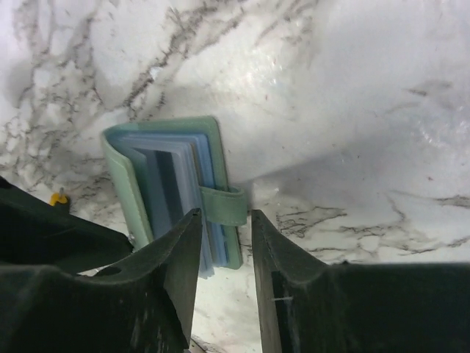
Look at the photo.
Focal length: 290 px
Query: For a two-finger grasp, how wide is the strap at (226, 201)? Tell me briefly.
Result: Close to 0.025m.
Query: the strap at (226, 201) or the desk at (352, 110) nearer to camera
Answer in a sentence.
Result: The nearer one is the desk.
